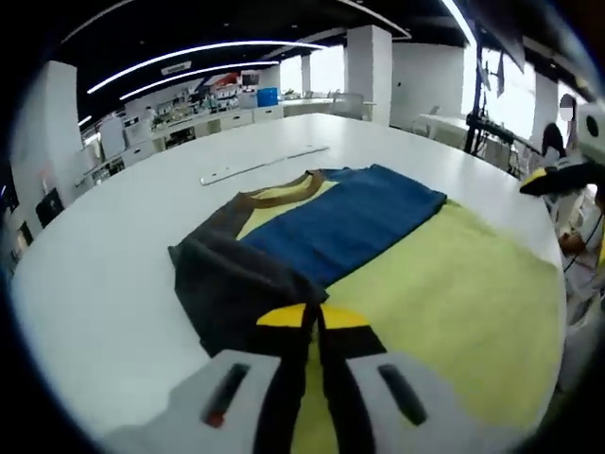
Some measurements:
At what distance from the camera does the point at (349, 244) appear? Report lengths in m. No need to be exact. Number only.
0.19

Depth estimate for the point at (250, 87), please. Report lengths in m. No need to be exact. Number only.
4.23

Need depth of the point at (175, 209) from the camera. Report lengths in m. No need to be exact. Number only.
0.26

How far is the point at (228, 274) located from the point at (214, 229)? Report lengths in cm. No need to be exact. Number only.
10

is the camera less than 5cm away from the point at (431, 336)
no

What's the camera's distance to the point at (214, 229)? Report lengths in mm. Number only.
212

